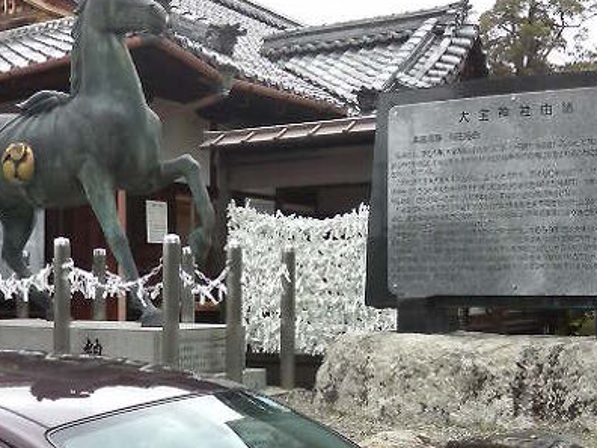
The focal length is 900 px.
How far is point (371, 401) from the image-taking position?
6109 mm

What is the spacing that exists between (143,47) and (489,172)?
472 cm

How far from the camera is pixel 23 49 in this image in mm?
10713

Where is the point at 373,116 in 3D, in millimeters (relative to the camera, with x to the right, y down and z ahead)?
(845, -1211, 10326)

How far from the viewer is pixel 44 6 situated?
38.5ft

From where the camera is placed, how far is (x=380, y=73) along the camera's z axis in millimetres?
13787

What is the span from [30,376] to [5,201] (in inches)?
281

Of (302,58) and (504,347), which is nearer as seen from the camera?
(504,347)

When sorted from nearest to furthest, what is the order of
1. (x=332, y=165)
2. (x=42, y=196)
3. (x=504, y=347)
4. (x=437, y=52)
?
1. (x=504, y=347)
2. (x=42, y=196)
3. (x=332, y=165)
4. (x=437, y=52)

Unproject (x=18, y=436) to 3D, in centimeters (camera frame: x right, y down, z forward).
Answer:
(-60, 46, 191)

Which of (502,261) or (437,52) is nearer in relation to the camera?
(502,261)

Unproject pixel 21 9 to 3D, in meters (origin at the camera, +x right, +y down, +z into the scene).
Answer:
(-3.68, -2.85, 12.07)

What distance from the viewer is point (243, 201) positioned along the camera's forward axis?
39.4 feet

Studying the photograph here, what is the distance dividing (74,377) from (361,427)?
12.1 ft

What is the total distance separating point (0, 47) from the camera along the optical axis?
11193 millimetres

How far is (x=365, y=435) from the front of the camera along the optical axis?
5581mm

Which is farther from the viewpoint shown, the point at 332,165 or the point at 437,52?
the point at 437,52

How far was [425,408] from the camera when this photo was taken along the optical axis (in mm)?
5867

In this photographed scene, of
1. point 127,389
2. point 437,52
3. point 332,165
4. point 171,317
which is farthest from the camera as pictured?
point 437,52

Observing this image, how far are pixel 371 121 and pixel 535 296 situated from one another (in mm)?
4285

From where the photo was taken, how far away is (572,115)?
5.85m

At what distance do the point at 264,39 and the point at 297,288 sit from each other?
7757 mm

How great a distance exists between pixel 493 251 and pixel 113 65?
3968 mm
